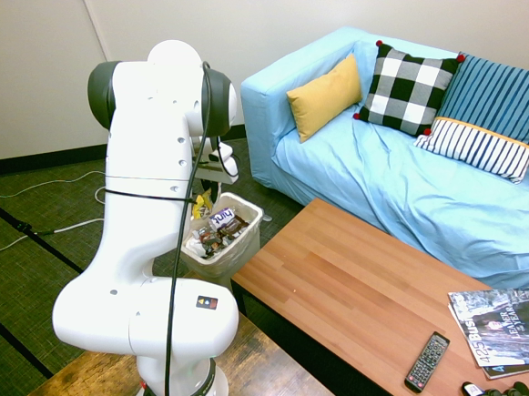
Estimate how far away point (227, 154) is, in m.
1.04
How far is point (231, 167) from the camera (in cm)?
105.8
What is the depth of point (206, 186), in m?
1.14
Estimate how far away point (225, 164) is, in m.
1.04
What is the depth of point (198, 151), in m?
0.93
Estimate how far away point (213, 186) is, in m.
1.13
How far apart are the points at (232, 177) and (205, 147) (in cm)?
16.6
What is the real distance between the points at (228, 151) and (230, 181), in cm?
9.0
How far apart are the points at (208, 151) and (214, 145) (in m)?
0.03
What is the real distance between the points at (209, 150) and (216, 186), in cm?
22.1
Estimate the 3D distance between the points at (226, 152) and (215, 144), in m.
0.12
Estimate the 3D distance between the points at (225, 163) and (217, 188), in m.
0.14
